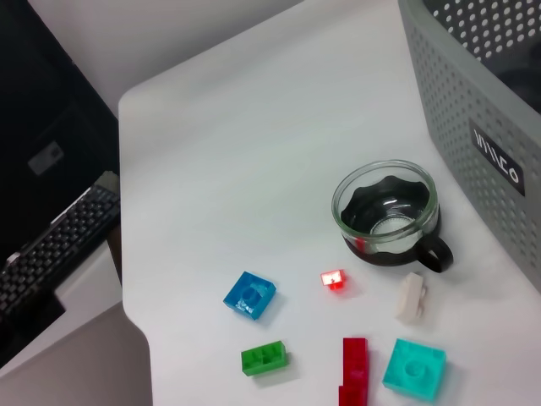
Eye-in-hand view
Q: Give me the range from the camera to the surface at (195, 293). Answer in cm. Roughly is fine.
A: Its depth is about 45 centimetres.
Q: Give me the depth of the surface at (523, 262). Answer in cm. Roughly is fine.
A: About 33 centimetres.
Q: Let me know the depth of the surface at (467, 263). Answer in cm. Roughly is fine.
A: It's about 37 centimetres away.
